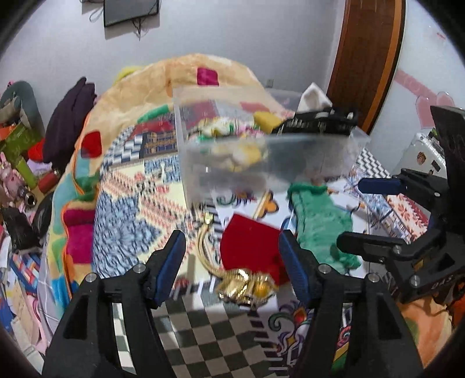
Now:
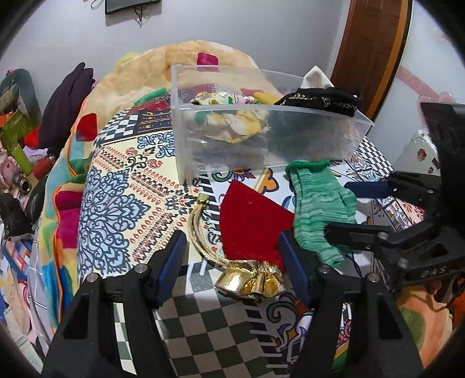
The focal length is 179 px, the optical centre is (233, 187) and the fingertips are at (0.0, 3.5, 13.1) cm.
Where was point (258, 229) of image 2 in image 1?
[259, 251]
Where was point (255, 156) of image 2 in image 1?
[257, 179]
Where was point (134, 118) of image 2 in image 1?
[139, 140]
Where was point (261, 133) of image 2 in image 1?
[261, 159]
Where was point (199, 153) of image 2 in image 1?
[204, 179]
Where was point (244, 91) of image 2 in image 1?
[244, 105]
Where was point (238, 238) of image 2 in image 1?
[241, 258]
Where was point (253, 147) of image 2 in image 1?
[255, 171]
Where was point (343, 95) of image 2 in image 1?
[338, 118]
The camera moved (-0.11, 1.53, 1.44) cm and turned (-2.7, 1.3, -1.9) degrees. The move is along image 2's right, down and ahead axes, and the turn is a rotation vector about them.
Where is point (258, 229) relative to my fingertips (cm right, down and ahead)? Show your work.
Same point in image 1: (259, 251)
Lens distortion: too large to triangulate
Depth ≈ 13.0 cm
Right of the camera = (x - centre x) · depth / focal length = (258 - 233) · 13.0 / 179 = 1.8 cm
Down from the camera = (y - centre y) · depth / focal length = (229 - 187) · 13.0 / 179 = 3.1 cm
Offset = (right, down, depth) - fingertips = (1.8, 3.1, 13.0) - (0.0, 3.5, 13.1) = (1.8, -0.4, -0.1) cm
If I closed now, would that point be between the fingertips? yes
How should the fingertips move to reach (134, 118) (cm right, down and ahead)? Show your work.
Same point in image 1: (139, 140)
Lens distortion: too large to triangulate
Depth ≈ 24.3 cm
Right of the camera ≈ -16.0 cm
Down from the camera ≈ -11.2 cm
Offset = (right, down, depth) - fingertips = (-16.0, -11.2, 24.3) - (0.0, 3.5, 13.1) = (-16.0, -14.7, 11.2) cm
If I closed now, would that point be between the fingertips? no
